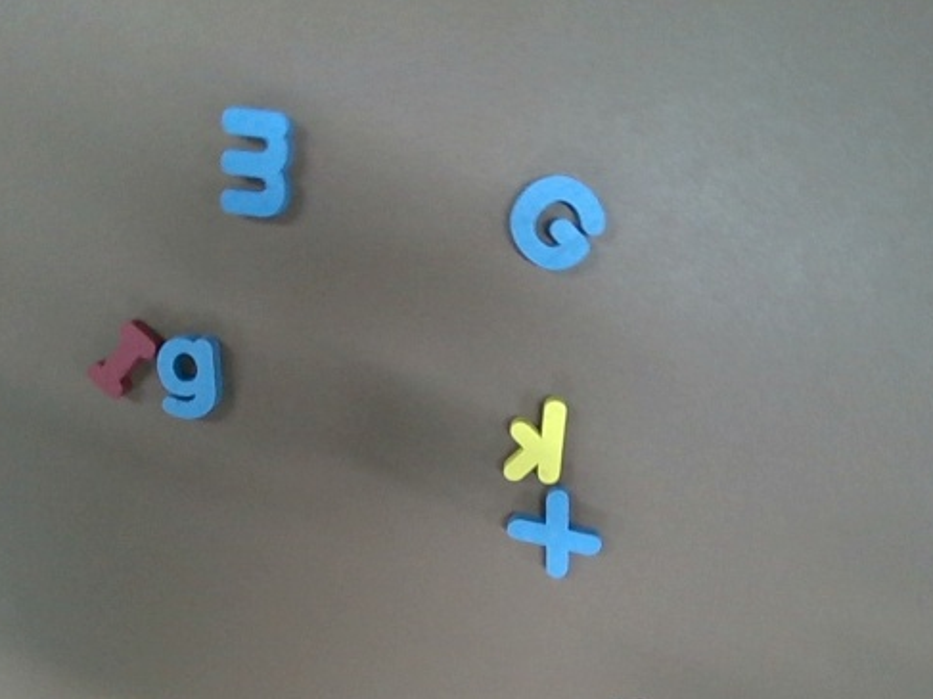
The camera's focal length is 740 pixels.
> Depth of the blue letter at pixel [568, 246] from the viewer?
It's roughly 26.3 centimeters from the lens.
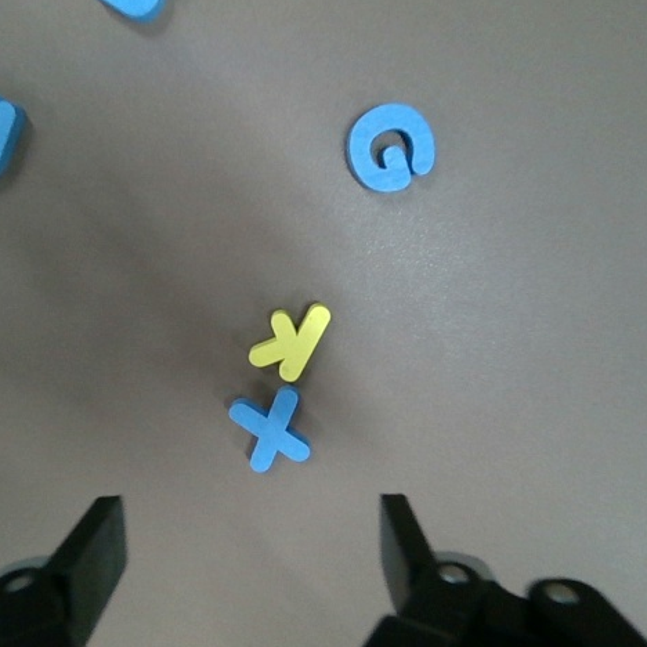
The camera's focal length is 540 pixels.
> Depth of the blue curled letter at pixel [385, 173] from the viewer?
It's roughly 20.0 centimeters from the lens.
